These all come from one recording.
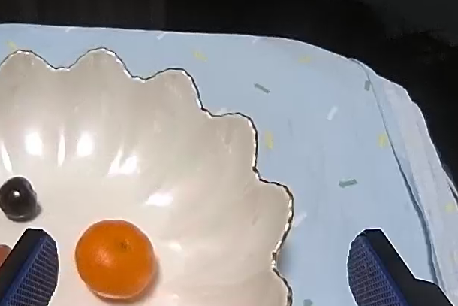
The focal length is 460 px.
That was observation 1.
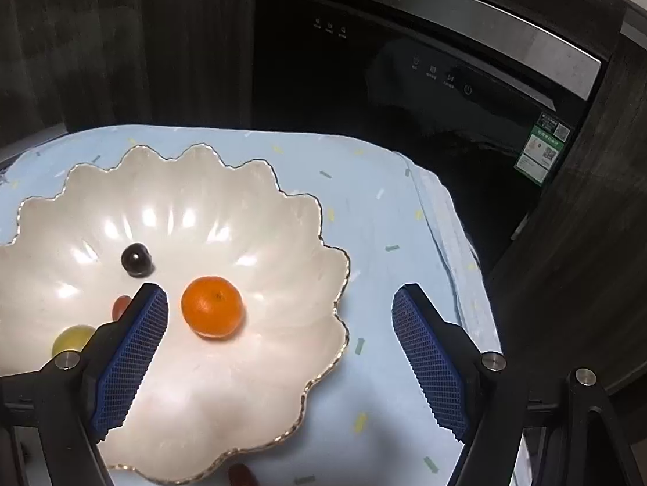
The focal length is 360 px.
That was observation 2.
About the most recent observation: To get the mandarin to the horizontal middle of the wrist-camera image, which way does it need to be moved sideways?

right

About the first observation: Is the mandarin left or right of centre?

left

